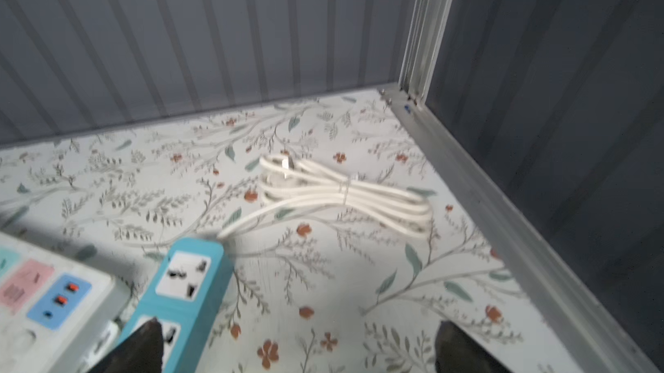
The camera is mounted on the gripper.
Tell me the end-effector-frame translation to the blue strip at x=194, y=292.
left: 7.7 cm, then down: 7.8 cm, then forward: 8.9 cm
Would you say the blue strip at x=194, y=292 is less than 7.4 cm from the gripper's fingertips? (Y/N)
N
